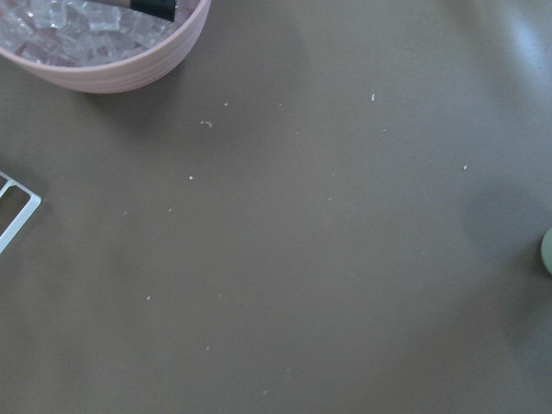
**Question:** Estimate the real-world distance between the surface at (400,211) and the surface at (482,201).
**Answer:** Roughly 8.2 cm

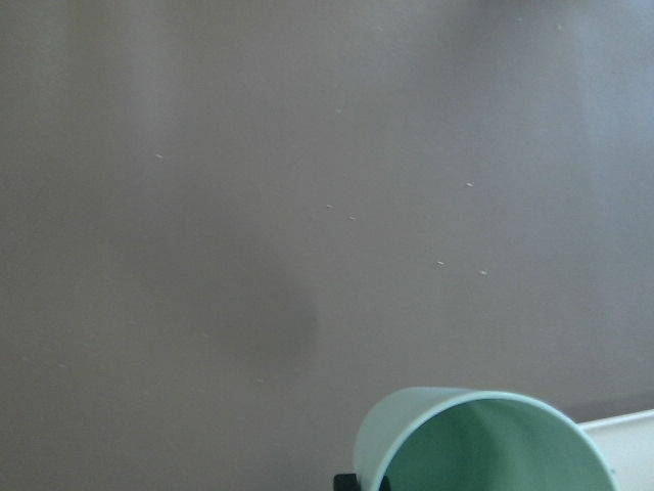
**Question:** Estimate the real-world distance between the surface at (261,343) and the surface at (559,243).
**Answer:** Roughly 22.0 cm

